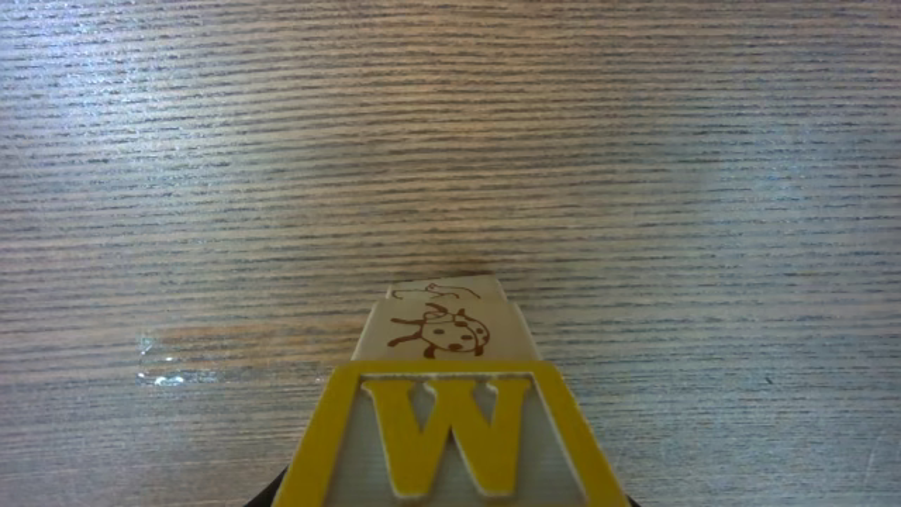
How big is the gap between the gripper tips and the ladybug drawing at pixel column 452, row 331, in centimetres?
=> 2 centimetres
